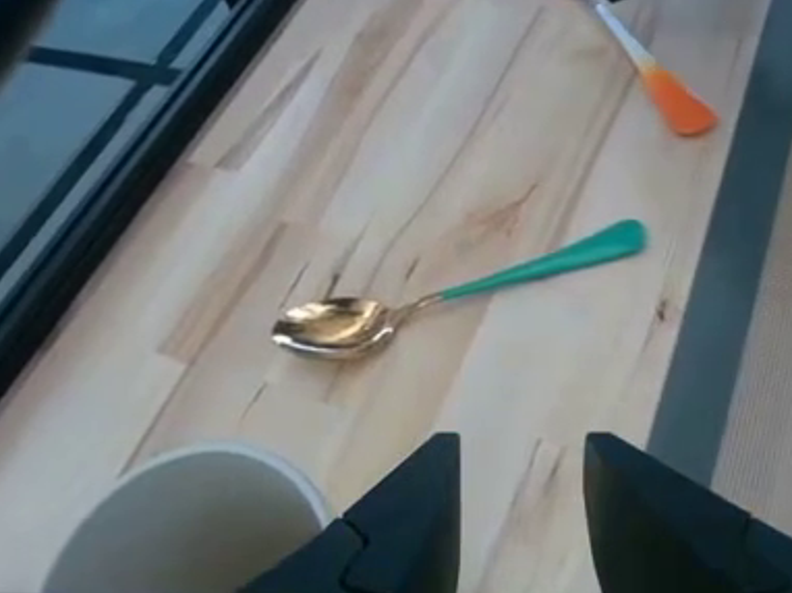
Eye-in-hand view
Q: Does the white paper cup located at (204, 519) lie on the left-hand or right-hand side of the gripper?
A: The answer is left.
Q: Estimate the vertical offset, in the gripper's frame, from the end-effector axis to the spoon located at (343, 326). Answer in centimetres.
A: You'd move 4.0 centimetres down.
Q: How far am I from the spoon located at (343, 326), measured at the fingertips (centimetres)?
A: roughly 21.3 centimetres
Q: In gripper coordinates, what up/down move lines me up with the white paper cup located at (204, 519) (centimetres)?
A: You'd move 5.3 centimetres down.
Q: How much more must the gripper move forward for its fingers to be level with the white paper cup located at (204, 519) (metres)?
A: 0.063 metres forward.
